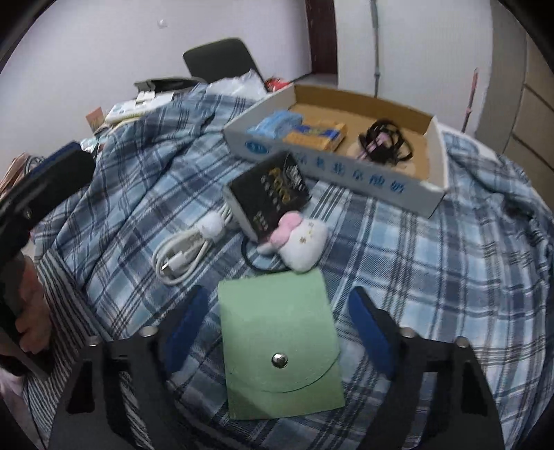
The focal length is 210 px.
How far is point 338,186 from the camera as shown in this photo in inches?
7.86

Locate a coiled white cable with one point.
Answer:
(187, 253)

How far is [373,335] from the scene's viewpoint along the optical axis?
0.253ft

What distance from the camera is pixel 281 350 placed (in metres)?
0.112

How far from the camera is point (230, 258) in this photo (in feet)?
0.538

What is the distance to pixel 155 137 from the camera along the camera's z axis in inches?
11.38

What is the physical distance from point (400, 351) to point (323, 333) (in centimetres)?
5.8

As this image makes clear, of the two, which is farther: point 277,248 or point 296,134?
point 296,134

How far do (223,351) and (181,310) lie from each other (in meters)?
0.049

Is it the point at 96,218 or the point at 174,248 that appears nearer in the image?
the point at 174,248

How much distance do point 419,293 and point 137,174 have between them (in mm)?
338

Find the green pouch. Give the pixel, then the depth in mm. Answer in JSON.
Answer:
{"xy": [277, 339], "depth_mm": 116}

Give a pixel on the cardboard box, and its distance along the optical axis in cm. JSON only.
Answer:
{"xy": [437, 145], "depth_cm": 18.3}

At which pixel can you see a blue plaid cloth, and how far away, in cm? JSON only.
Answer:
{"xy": [398, 263], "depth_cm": 14.4}

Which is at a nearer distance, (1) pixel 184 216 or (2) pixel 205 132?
(1) pixel 184 216

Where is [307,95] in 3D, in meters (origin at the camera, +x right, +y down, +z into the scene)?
(0.054, -0.228, 0.304)

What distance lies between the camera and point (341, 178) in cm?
18.9

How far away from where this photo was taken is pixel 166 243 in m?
0.163

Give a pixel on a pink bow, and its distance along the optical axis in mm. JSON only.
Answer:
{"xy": [282, 235], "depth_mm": 141}

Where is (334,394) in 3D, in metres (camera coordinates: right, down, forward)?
(0.035, 0.096, 0.094)

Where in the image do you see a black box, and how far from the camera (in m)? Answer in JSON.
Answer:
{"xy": [268, 197], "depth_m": 0.153}

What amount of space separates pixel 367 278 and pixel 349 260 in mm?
20

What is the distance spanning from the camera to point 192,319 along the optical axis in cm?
8.8
